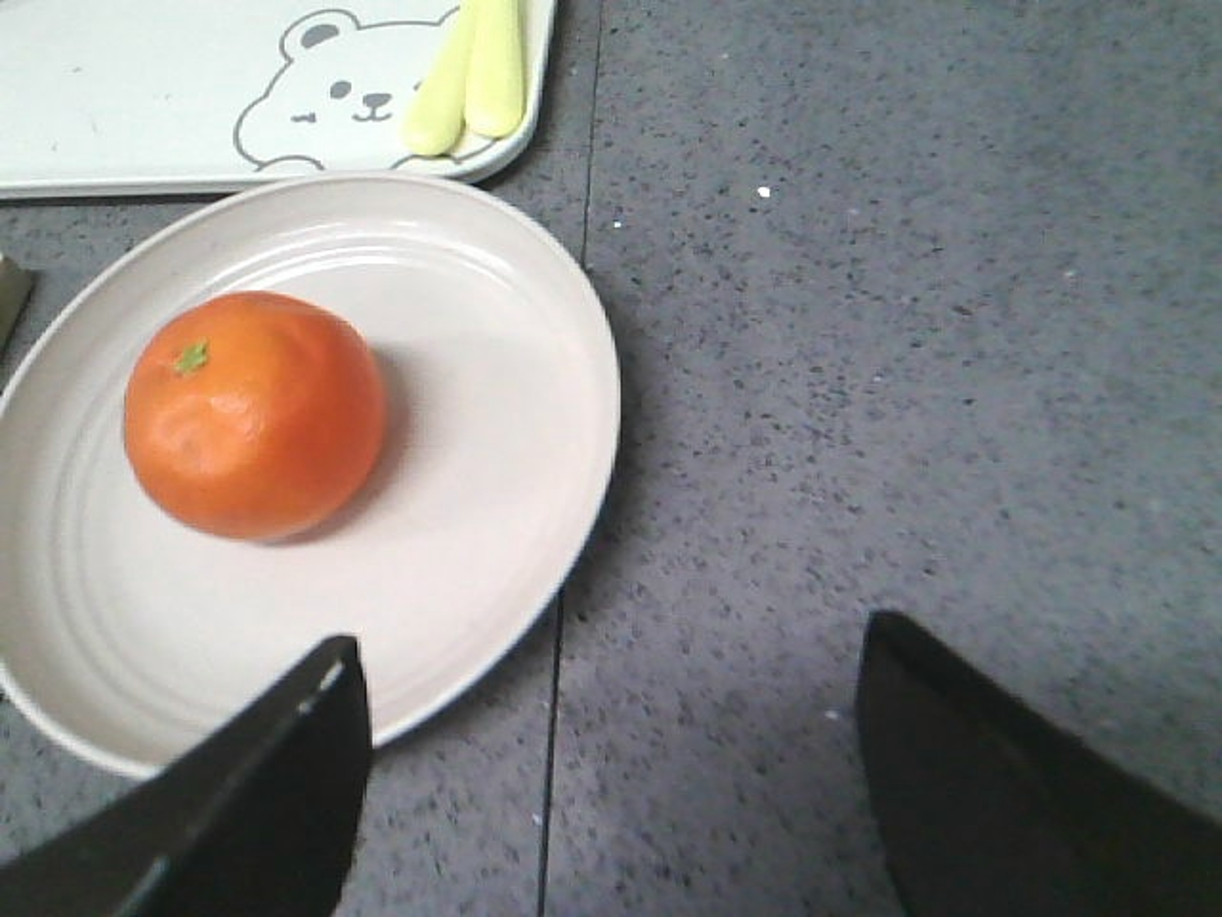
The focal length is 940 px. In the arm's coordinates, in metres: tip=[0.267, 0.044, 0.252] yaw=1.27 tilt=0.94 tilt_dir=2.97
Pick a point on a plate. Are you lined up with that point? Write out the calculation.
Plate: at (146, 625)
Where the gripper would land if lowered straight down: (725, 861)
Error right in the image: about -0.165 m
Error up in the image: about 0.070 m
Image right, in the arm's axes = (cos(yaw), sin(yaw)) = (cos(1.27), sin(1.27)) = (0.296, 0.955)
Image up, in the arm's axes = (-sin(yaw), cos(yaw)) = (-0.955, 0.296)
Move = error right * image right + error up * image up = -0.165 * (0.296, 0.955) + 0.070 * (-0.955, 0.296) = (-0.116, -0.137) m
Goal = tip + move = (0.267, 0.044) + (-0.116, -0.137) = (0.151, -0.093) m
Length of the move = sqrt((-0.116)^2 + (-0.137)^2) = 0.180 m
Lined up (within 0.02 m)? 0.180 >= 0.02, so no
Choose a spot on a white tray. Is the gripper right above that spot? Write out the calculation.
White tray: at (128, 96)
Where the gripper would land if lowered straight down: (725, 861)
Error right in the image: about -0.227 m
Error up in the image: about 0.307 m
Image right, in the arm's axes = (cos(yaw), sin(yaw)) = (cos(1.27), sin(1.27)) = (0.296, 0.955)
Image up, in the arm's axes = (-sin(yaw), cos(yaw)) = (-0.955, 0.296)
Move = error right * image right + error up * image up = -0.227 * (0.296, 0.955) + 0.307 * (-0.955, 0.296) = (-0.360, -0.126) m
Goal = tip + move = (0.267, 0.044) + (-0.360, -0.126) = (-0.093, -0.082) m
Length of the move = sqrt((-0.360)^2 + (-0.126)^2) = 0.381 m
Lined up (within 0.02 m)? 0.381 >= 0.02, so no
